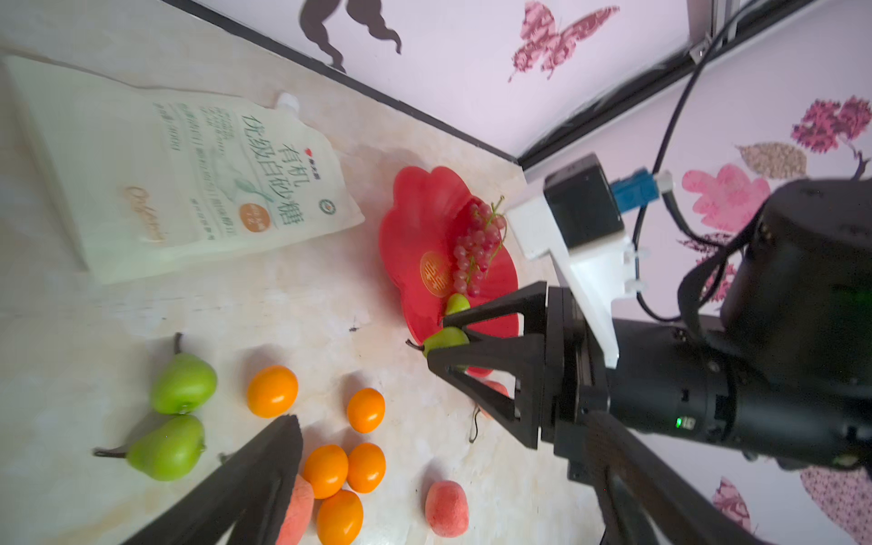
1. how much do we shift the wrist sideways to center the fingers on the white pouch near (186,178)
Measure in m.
0.18 meters left
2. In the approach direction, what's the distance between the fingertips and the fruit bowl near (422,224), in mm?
336 millimeters
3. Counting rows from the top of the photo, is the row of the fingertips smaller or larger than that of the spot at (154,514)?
smaller
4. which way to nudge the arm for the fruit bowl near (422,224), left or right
left
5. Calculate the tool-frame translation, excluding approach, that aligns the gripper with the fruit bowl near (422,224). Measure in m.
0.02 meters left, then 0.06 meters down
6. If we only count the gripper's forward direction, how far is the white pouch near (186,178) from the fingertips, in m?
0.16 meters
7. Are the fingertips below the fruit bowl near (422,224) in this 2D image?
yes
